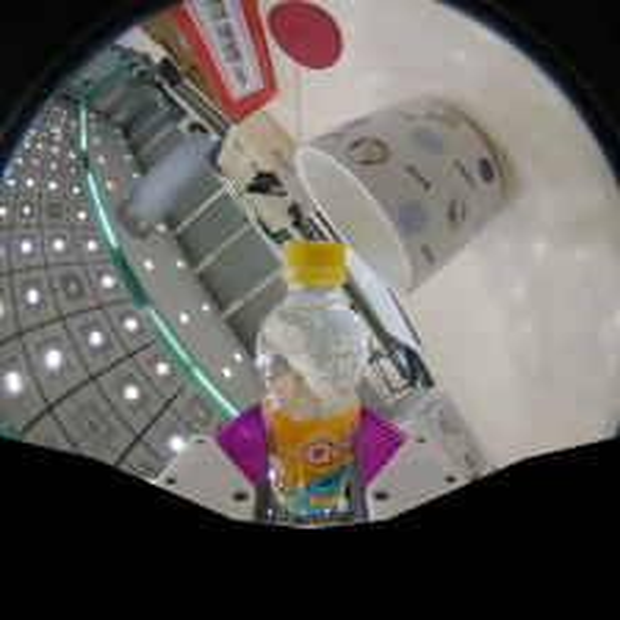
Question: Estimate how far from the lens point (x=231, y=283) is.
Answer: 5.50 metres

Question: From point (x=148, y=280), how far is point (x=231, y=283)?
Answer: 2.25 metres

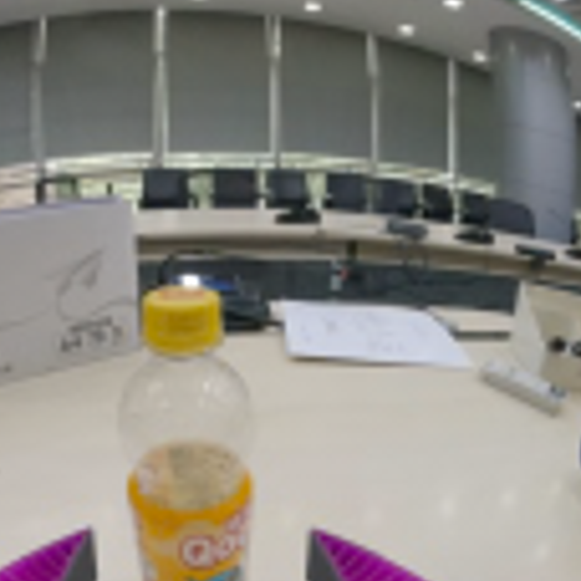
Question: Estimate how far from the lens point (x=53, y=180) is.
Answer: 4.36 metres

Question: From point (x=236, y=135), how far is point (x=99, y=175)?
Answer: 1.67 metres

